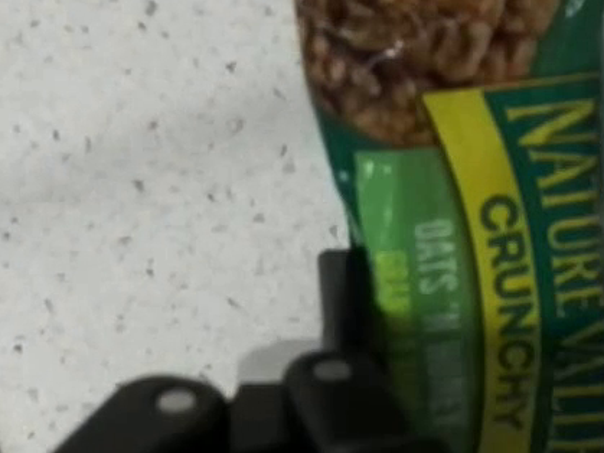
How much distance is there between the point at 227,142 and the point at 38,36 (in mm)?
48

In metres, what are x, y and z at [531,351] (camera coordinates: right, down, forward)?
(0.032, 0.017, 0.148)

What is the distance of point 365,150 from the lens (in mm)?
144

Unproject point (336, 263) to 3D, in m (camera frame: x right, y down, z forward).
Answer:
(0.005, 0.005, 0.154)

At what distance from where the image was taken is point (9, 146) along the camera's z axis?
242 millimetres

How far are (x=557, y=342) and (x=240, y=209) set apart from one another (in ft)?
0.368

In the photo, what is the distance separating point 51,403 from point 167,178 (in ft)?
0.227

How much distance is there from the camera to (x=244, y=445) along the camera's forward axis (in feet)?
0.409

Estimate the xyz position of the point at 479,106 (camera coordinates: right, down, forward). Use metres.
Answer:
(0.023, -0.016, 0.138)

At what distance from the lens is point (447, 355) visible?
0.149 meters

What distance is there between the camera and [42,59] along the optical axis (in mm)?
234

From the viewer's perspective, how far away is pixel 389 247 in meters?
0.146

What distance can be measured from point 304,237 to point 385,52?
114mm

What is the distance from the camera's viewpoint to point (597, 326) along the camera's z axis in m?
0.148

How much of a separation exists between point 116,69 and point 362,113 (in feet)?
0.351

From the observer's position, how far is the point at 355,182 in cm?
14.7

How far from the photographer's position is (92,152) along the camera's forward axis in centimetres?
24.2

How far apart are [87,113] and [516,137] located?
0.126m
